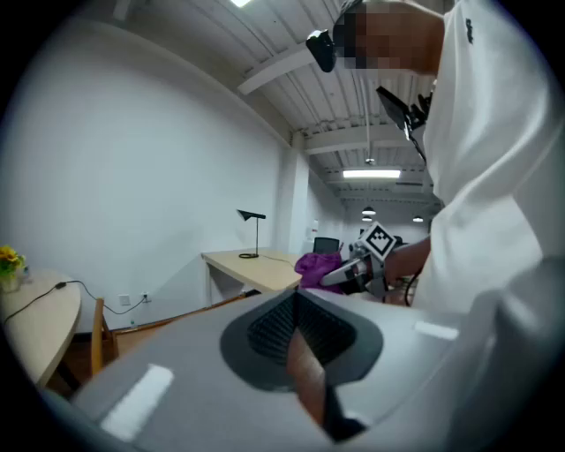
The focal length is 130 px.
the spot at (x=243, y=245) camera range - 1651 millimeters
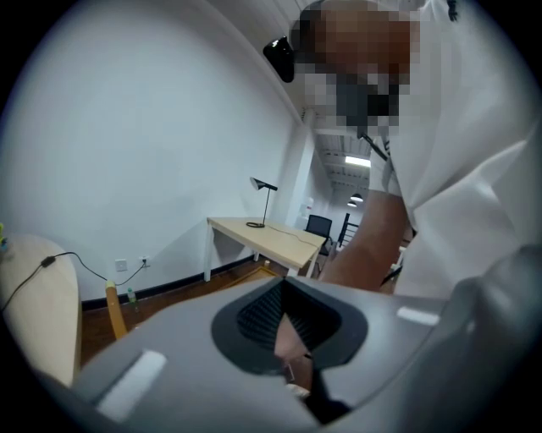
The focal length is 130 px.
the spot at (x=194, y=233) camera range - 1072 millimeters
